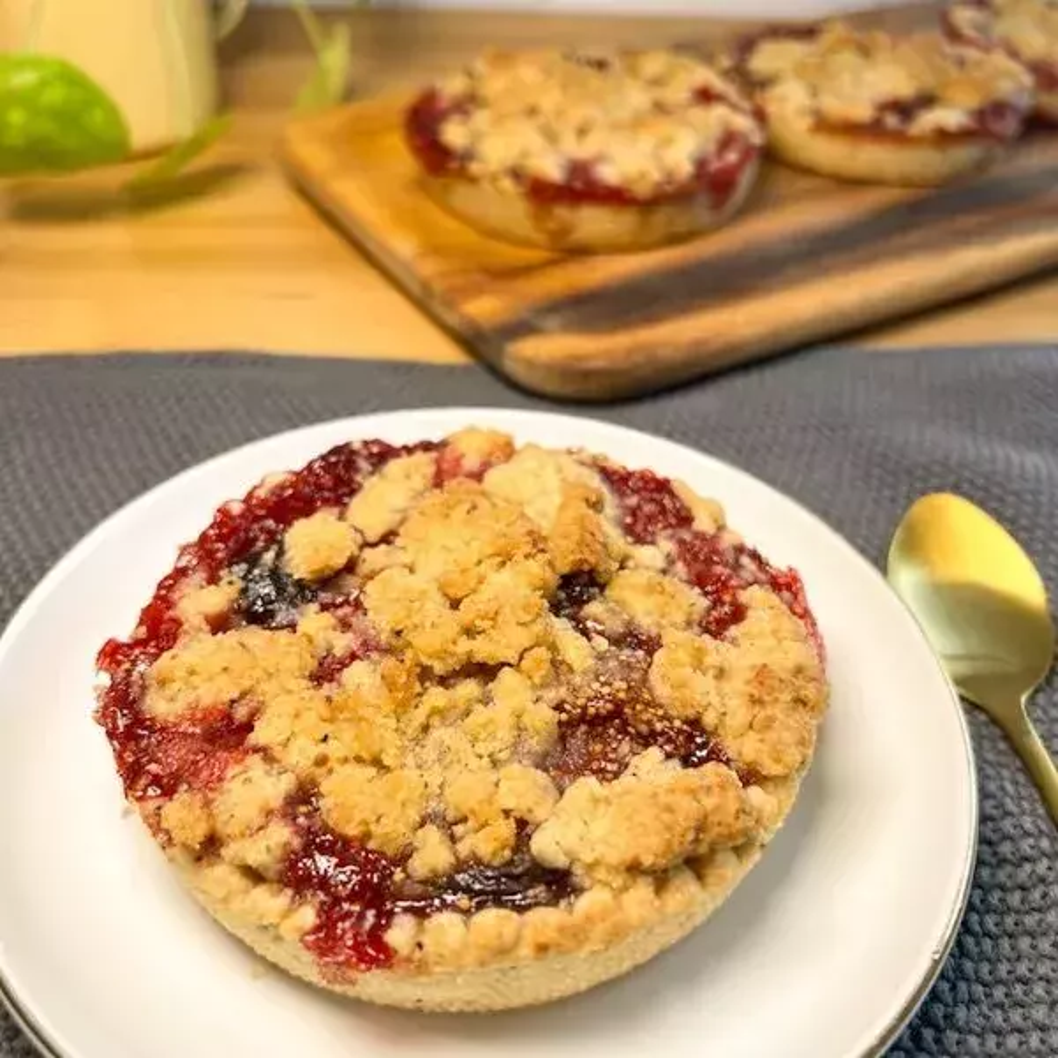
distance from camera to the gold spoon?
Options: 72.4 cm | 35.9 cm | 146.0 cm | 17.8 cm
35.9 cm
